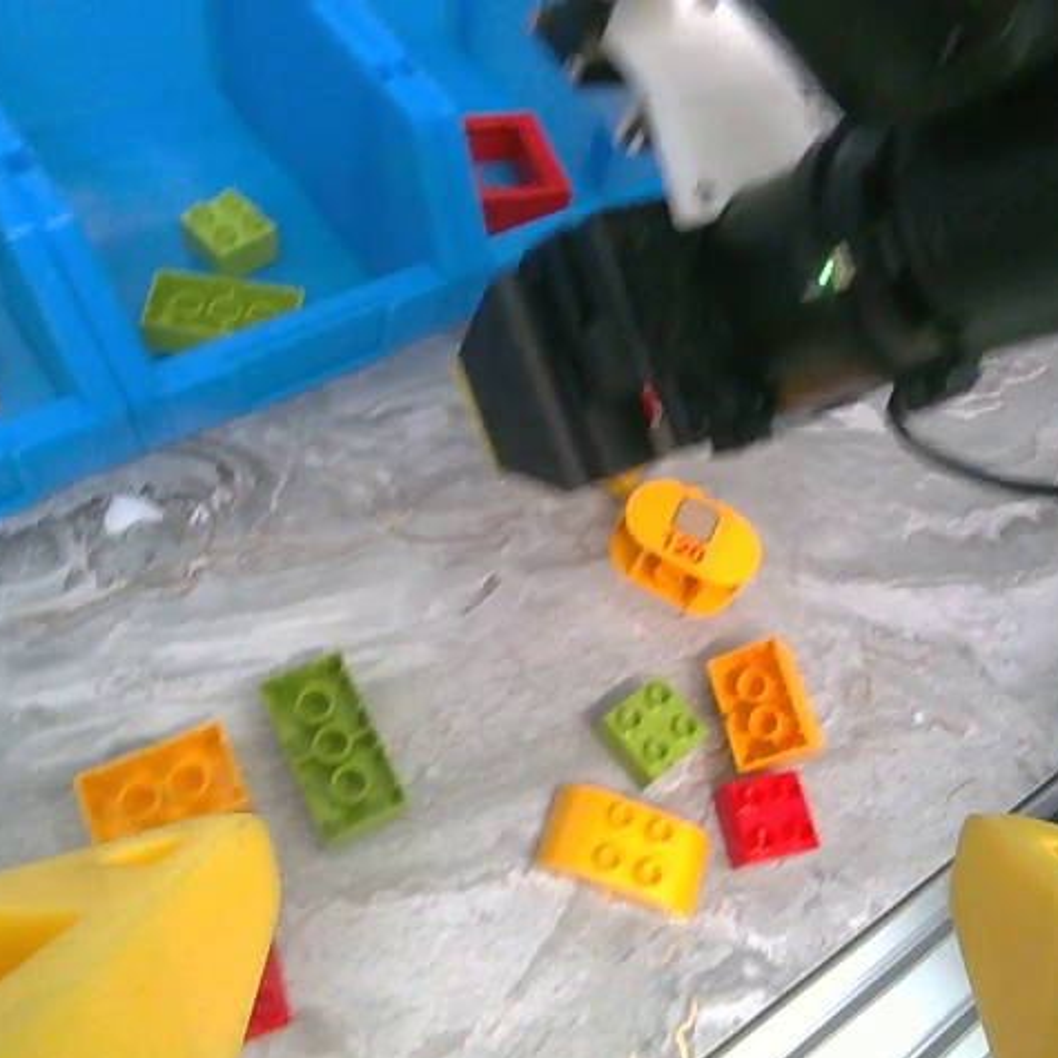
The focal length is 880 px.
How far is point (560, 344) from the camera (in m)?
0.217
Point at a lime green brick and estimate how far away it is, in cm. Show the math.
Position in the image: (230, 234)
Edge pixels: (205, 259), (257, 207)
Apparent size = √((257 − 205)² + (259 − 207)²) = 74 px
Physical size ≈ 3.6 cm
Distance = focal length × physical size / apparent size = 880 × 3.6 / 74 = 42.8 cm
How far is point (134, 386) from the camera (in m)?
0.319
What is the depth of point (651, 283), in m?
0.204
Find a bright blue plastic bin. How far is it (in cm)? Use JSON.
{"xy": [59, 132], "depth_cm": 43.8}
